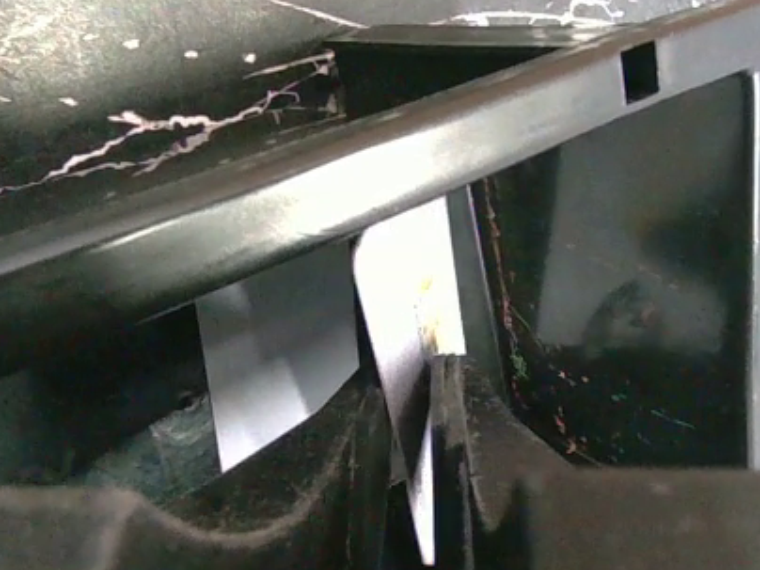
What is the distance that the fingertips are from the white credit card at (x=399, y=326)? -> The distance from the fingertips to the white credit card at (x=399, y=326) is 24 mm.
